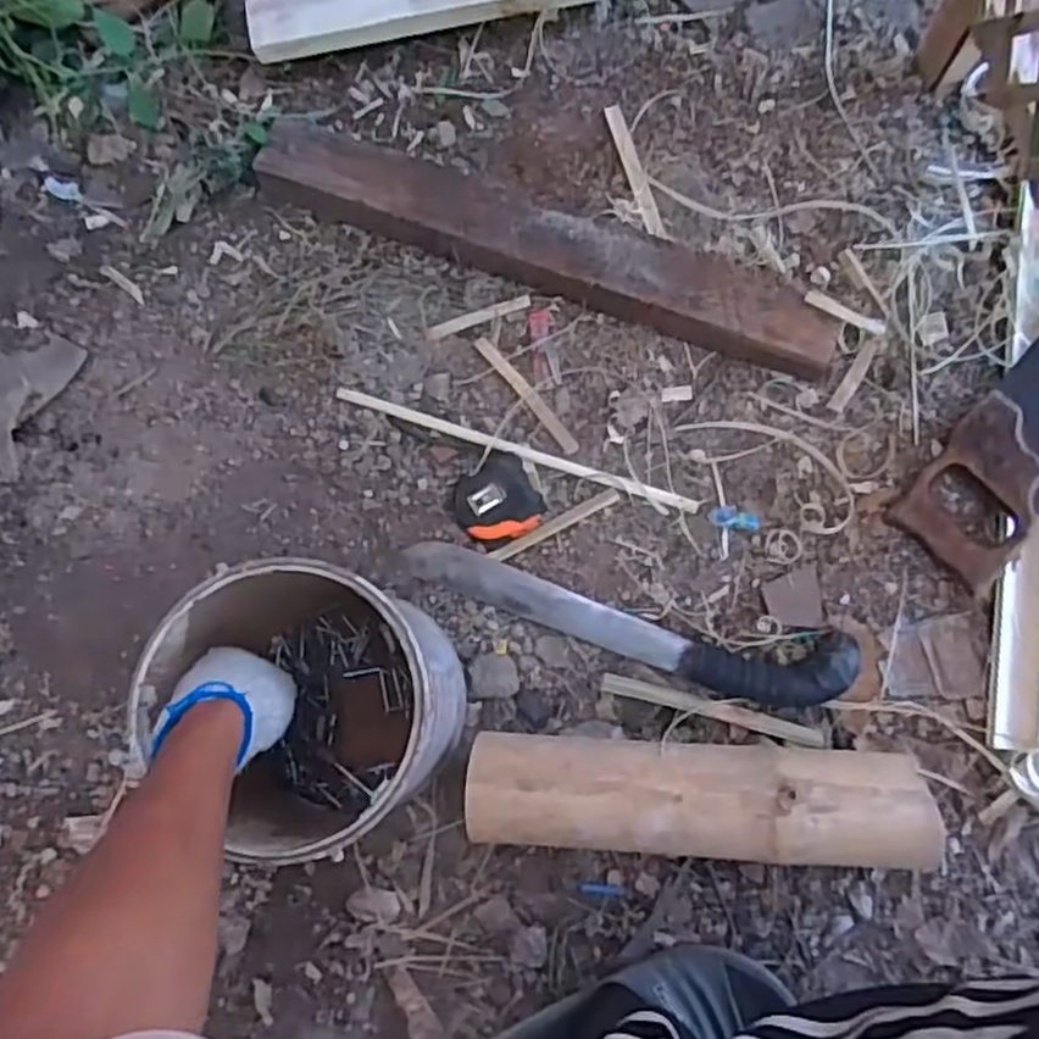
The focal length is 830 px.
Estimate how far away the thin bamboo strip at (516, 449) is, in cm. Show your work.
Edges: (337, 392), (697, 510)
Physical size ~ 33.1 cm
Size in pixels = sqrt((697 - 337)**2 + (510 - 392)**2) = 379 px
Depth = focal length * physical size / size in pixels = 830 * 33.1 / 379 = 72.5 cm
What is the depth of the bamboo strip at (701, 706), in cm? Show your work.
Edges: (601, 679), (827, 741)
Physical size ~ 18.7 cm
Size in pixels = sqrt((827 - 601)**2 + (741 - 679)**2) = 234 px
Depth = focal length * physical size / size in pixels = 830 * 18.7 / 234 = 66.3 cm
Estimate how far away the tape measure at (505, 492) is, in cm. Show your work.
Edges: (456, 523), (529, 479)
Physical size ~ 7.3 cm
Size in pixels = sqrt((529 - 456)**2 + (523 - 479)**2) = 85 px
Depth = focal length * physical size / size in pixels = 830 * 7.3 / 85 = 71.3 cm
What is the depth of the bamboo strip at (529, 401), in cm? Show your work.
Edges: (478, 338), (576, 452)
Physical size ~ 13.4 cm
Size in pixels = sqrt((576 - 478)**2 + (452 - 338)**2) = 150 px
Depth = focal length * physical size / size in pixels = 830 * 13.4 / 150 = 74.1 cm
